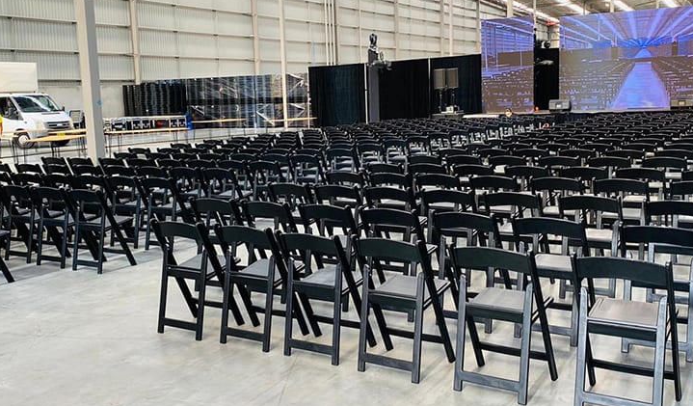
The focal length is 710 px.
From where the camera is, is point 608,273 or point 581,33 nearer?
point 608,273

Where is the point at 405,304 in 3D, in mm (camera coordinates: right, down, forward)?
(311, 536, 3772)

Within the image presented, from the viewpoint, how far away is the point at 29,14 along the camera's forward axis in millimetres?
22478

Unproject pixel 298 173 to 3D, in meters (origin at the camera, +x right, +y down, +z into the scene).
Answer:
(-0.68, -0.42, 9.98)

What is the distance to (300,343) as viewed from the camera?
410 centimetres

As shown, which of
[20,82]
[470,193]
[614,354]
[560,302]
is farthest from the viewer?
[20,82]

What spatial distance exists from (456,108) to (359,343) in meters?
21.3

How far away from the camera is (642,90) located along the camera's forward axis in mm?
22465

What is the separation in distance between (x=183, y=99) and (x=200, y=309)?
68.6 feet

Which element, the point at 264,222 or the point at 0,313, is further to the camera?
the point at 264,222

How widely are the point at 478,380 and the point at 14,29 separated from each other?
2263cm

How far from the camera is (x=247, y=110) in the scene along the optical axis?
23009 mm

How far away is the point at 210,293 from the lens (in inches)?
212

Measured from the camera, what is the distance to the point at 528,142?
10.7 meters

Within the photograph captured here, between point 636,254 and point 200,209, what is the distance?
374 cm

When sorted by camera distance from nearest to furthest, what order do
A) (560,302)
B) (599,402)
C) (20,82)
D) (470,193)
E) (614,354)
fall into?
(599,402) → (614,354) → (560,302) → (470,193) → (20,82)

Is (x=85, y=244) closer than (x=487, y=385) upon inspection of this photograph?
No

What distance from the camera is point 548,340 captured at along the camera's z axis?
361 cm

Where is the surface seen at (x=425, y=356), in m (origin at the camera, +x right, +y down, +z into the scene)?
(0.45, 0.87, 4.05)

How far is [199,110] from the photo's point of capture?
2382 cm

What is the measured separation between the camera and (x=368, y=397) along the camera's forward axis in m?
3.50

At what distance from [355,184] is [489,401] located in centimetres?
486

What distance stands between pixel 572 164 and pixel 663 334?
525 centimetres
